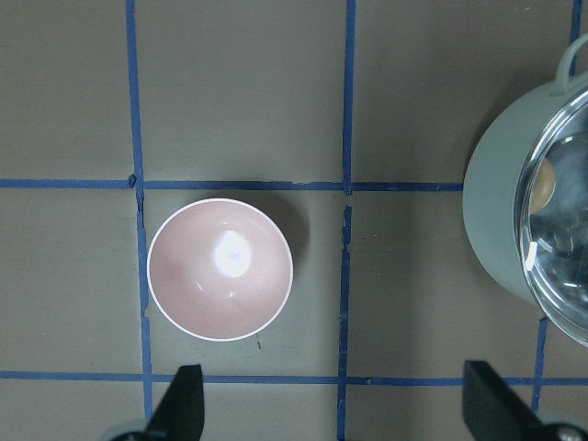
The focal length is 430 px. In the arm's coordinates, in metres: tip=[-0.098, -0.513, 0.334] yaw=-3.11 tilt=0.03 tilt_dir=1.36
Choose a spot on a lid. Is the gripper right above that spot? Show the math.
Lid: pixel (552, 215)
Going straight down, the gripper lands at: (309, 232)
Gap right in the image ~ 0.255 m
Gap up in the image ~ 0.022 m
Image right, in the arm's axes = (cos(yaw), sin(yaw)) = (cos(-3.11), sin(-3.11)) = (-1.000, -0.032)
Image up, in the arm's axes = (-sin(yaw), cos(yaw)) = (0.032, -1.000)
Move = gap right * image right + gap up * image up = 0.255 * (-1.000, -0.032) + 0.022 * (0.032, -1.000) = (-0.254, -0.030) m
Target = tip + move = (-0.098, -0.513) + (-0.254, -0.030) = (-0.352, -0.543) m
Length of the move = sqrt((-0.254)**2 + (-0.030)**2) = 0.256 m
Lined up (within 0.02 m)? 0.256 >= 0.02, so no
